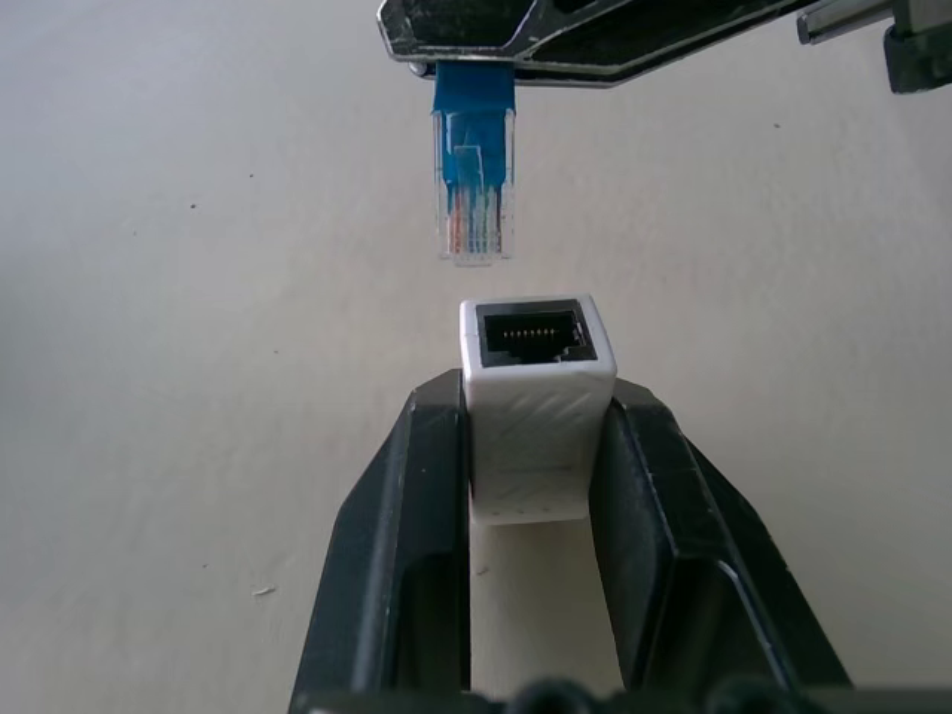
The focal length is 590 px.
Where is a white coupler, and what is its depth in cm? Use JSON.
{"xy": [536, 402], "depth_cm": 8.0}
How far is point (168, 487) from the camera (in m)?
0.11
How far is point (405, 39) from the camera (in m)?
0.07
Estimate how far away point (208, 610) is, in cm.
9.5
